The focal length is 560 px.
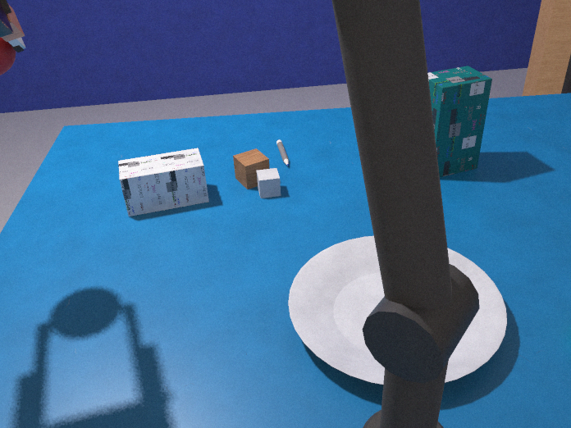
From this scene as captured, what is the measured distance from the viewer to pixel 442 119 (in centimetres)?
89.1

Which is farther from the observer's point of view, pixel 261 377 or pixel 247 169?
pixel 247 169

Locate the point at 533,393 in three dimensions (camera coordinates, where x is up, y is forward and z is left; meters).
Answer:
(-0.191, 0.588, -0.263)

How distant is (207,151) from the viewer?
3.514 ft

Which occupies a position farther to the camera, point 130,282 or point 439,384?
point 130,282

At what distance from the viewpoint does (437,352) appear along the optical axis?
1.247 feet

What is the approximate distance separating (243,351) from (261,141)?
53.3cm

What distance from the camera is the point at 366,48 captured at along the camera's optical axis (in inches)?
12.29

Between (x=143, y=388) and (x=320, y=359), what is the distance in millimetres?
198

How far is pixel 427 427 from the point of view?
1.520 ft

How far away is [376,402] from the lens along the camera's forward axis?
590mm

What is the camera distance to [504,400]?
1.914 feet

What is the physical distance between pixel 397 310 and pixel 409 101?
0.147 metres

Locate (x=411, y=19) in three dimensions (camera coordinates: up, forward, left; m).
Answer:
(0.108, 0.307, -0.070)

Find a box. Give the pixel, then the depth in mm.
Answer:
(162, 181), 880 mm

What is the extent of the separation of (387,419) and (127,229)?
21.14 inches

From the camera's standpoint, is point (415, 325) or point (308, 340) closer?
point (415, 325)

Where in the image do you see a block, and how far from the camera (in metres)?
(268, 183), 0.913 metres

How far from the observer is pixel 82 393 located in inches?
24.34
